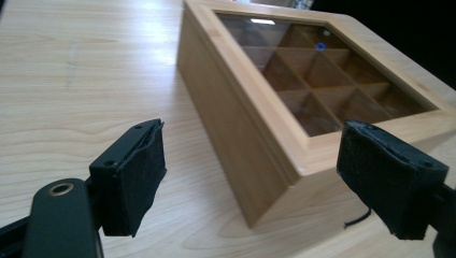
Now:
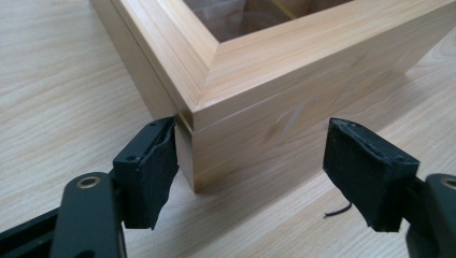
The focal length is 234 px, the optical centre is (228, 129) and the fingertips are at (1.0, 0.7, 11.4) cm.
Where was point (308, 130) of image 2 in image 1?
[332, 198]
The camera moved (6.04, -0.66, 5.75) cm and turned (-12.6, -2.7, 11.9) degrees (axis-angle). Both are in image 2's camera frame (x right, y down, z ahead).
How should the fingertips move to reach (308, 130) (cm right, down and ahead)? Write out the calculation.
In image 1: (332, 198)
Lens distortion: small
Without the rotation = (332, 198) rotated by (12.6, 2.7, -11.9) degrees = (349, 122)
Parallax in x = 349 - 308 = 41 px
Pixels from centre = 349 - 228 = 121 px
Depth = (focal length * move right - pixels from centre * move ahead) / parallax = (234 * 6.04 - 121 * 5.75) / 41 = (1413.36 - 695.75) / 41 = 717.61 / 41 = 17.5 cm
Right of the camera = (x - centre x) * depth / focal length = (308 - 228) * 17.5 / 234 = 6.0 cm
Down from the camera = (y - centre y) * depth / focal length = (130 - 129) * 17.5 / 234 = 0.1 cm
Offset = (right, down, depth) - fingertips = (6.0, 0.1, 17.5) - (1.0, 0.7, 11.4) = (5.0, -0.6, 6.1) cm
Would closing now pinch that exact spot? no
